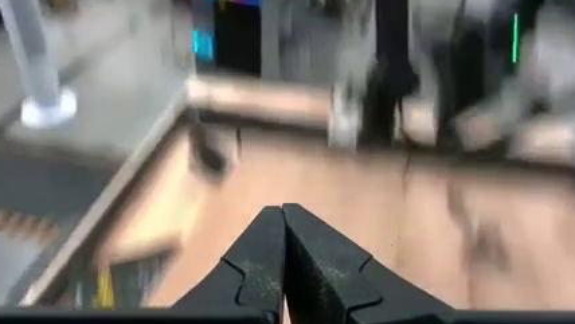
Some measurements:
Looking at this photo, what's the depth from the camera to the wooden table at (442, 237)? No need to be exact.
0.65 meters from the camera.
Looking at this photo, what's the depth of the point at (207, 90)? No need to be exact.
0.95 meters from the camera.
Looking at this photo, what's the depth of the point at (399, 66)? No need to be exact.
0.70 meters from the camera.
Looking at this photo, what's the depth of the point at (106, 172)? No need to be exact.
1.95 meters from the camera.
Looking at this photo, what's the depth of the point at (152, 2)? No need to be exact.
4.02 meters from the camera.
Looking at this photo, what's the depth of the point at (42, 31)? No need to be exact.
2.10 meters from the camera.
